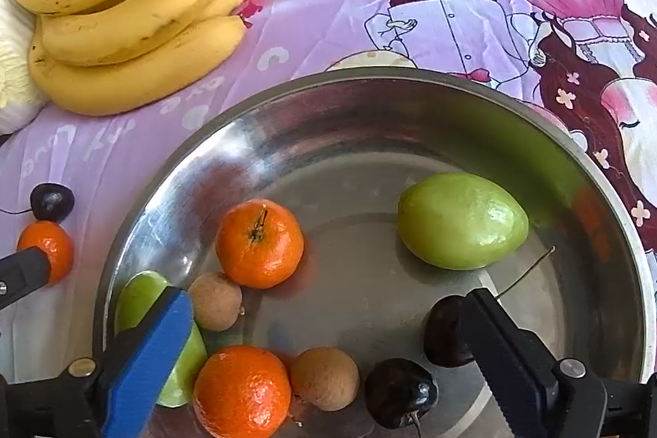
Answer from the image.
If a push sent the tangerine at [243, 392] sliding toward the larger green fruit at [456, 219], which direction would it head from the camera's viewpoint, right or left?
right
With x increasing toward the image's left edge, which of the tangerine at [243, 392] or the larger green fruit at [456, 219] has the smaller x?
the larger green fruit
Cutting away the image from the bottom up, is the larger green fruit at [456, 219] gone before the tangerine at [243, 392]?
no
